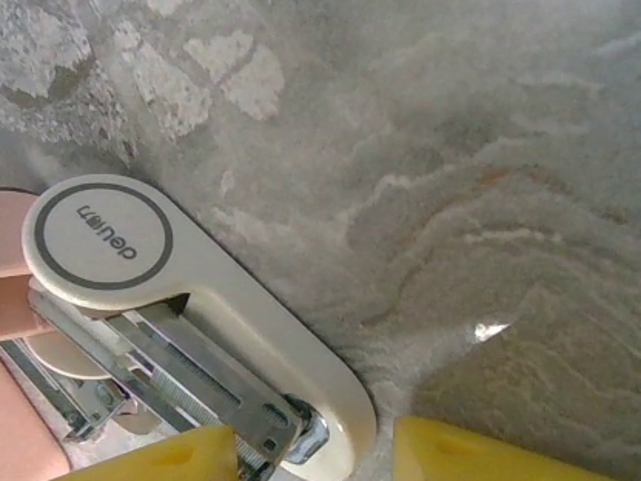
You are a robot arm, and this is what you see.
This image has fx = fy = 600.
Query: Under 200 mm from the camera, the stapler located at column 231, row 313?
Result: Yes
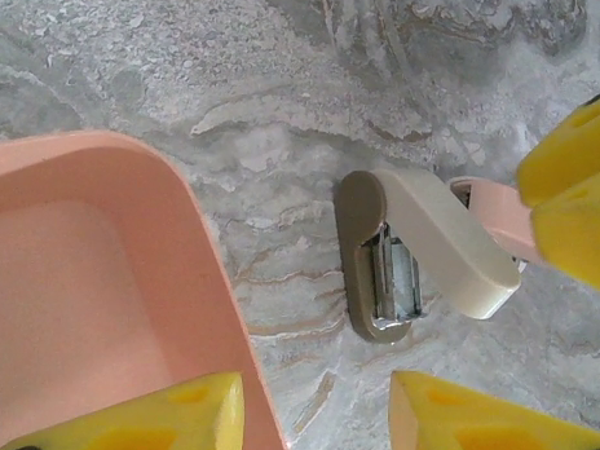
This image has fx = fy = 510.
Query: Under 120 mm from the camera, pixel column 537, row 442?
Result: Yes
